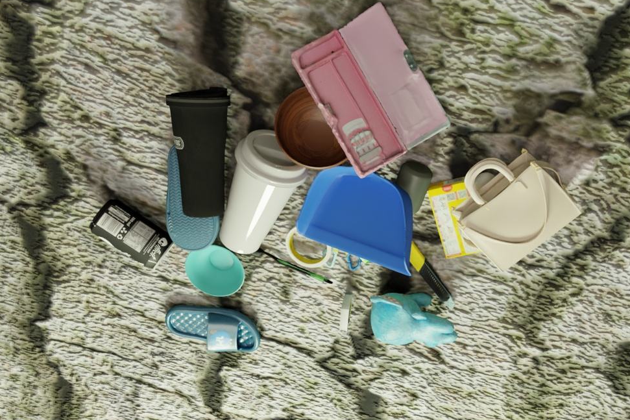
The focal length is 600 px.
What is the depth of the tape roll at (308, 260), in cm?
117.0
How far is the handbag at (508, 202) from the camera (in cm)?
102.3
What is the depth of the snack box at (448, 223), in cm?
111.3
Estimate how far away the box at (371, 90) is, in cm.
97.2
